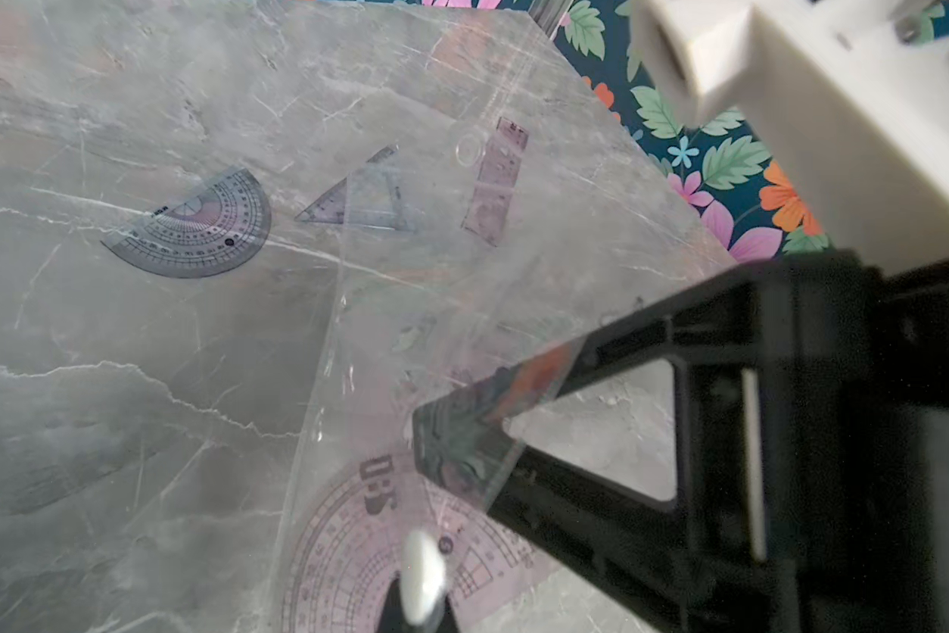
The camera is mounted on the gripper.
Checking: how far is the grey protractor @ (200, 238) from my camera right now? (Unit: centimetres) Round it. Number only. 29
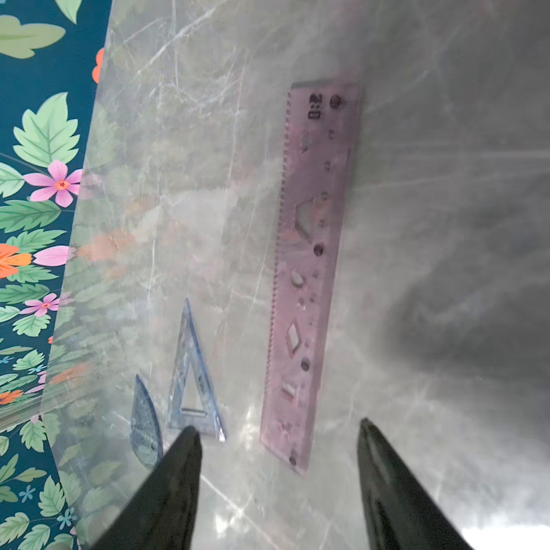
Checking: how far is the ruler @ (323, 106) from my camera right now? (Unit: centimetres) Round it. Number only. 12
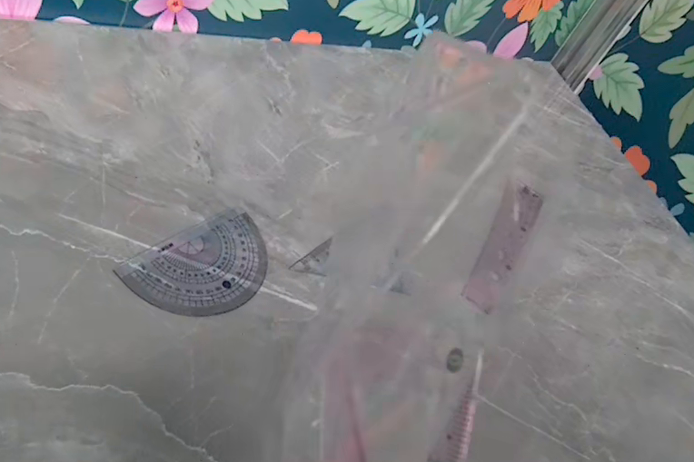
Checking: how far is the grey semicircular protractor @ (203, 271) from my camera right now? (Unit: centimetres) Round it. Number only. 36
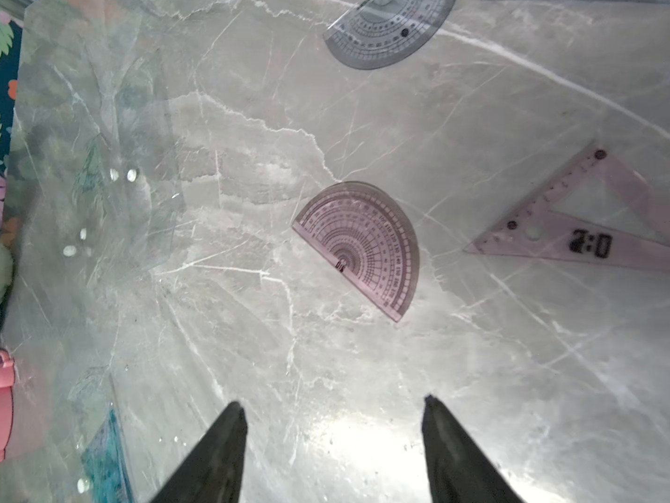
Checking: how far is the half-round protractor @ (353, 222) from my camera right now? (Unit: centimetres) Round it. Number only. 21
